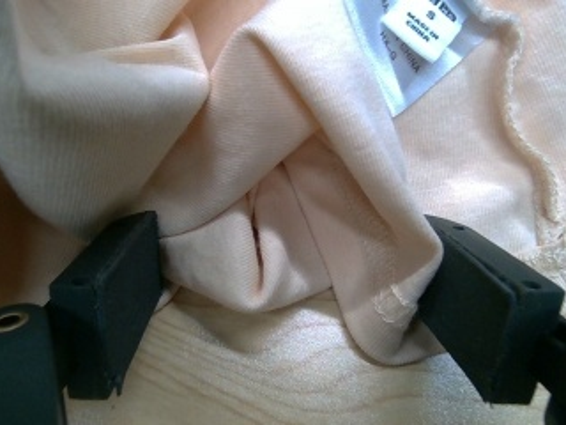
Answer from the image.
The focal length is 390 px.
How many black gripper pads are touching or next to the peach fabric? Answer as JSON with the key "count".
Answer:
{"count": 2}
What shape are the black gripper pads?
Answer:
They are blocky and roughly rectangular.
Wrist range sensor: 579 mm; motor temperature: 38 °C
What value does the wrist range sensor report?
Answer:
The wrist range sensor reports 579 mm.
How far is the garment at <275, 177> from me, looking through this camera in m? Just the number.
Answer:
0.087
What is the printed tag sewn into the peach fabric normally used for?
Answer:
Showing garment information
